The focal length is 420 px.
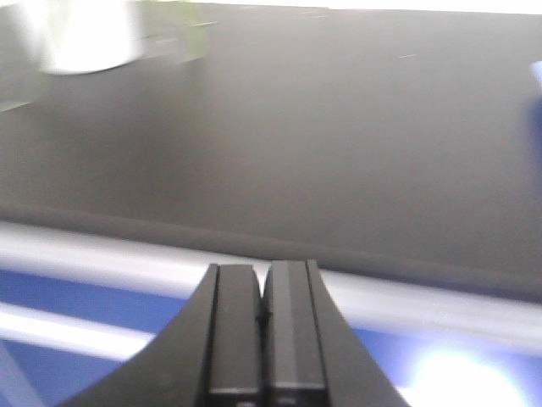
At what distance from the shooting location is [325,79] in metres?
0.56

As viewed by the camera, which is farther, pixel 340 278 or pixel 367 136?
pixel 367 136

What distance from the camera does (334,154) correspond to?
0.41 meters

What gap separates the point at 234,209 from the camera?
342 millimetres

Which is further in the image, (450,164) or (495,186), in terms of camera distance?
(450,164)

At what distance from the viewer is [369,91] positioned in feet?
1.72

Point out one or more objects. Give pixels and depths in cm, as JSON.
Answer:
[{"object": "black countertop", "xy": [296, 143], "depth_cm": 42.6}]

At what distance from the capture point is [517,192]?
1.158 ft

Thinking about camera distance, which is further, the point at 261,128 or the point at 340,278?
the point at 261,128

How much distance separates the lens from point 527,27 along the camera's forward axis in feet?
2.35

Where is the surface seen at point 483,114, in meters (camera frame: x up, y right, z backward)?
(0.079, 0.248, -0.468)

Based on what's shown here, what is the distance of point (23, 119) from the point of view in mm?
490

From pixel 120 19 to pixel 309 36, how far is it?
0.30m

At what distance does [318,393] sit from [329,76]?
1.739 ft

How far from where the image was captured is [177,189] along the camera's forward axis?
36.9 centimetres

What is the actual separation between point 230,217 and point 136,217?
0.244ft

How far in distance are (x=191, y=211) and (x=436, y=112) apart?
12.00 inches

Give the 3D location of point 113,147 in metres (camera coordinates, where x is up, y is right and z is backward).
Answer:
(0.038, -0.151, -0.430)
